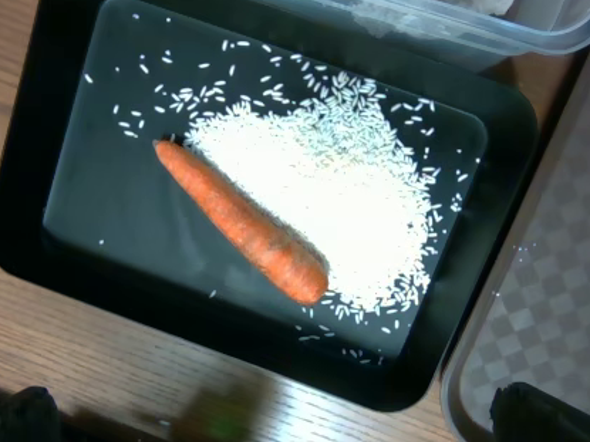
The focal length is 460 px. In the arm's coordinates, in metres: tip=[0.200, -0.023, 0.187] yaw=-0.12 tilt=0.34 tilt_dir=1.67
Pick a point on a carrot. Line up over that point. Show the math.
Carrot: pixel (286, 262)
Where the gripper would land: (292, 268)
Offset right in the picture ~ -0.003 m
Offset up in the picture ~ 0.004 m
Picture right, in the arm's axes = (cos(yaw), sin(yaw)) = (cos(-0.12), sin(-0.12)) = (0.993, -0.120)
Picture up, in the arm's axes = (-sin(yaw), cos(yaw)) = (0.120, 0.993)
Move = offset right * picture right + offset up * picture up = -0.003 * (0.993, -0.120) + 0.004 * (0.120, 0.993) = (-0.002, 0.004) m
New position = tip + move = (0.200, -0.023) + (-0.002, 0.004) = (0.198, -0.019) m
Distance to move = sqrt((-0.002)**2 + 0.004**2) = 0.004 m
Lined up before moving (within 0.02 m)? 0.004 < 0.02, so yes
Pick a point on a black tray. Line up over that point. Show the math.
Black tray: pixel (84, 236)
Where the gripper would land: (292, 268)
Offset right in the picture ~ -0.137 m
Offset up in the picture ~ 0.013 m
Picture right, in the arm's axes = (cos(yaw), sin(yaw)) = (cos(-0.12), sin(-0.12)) = (0.993, -0.120)
Picture up, in the arm's axes = (-sin(yaw), cos(yaw)) = (0.120, 0.993)
Move = offset right * picture right + offset up * picture up = -0.137 * (0.993, -0.120) + 0.013 * (0.120, 0.993) = (-0.134, 0.029) m
New position = tip + move = (0.200, -0.023) + (-0.134, 0.029) = (0.066, 0.006) m
Distance to move = sqrt((-0.134)**2 + 0.029**2) = 0.137 m
Lined up before moving (within 0.02 m)? 0.137 >= 0.02, so no
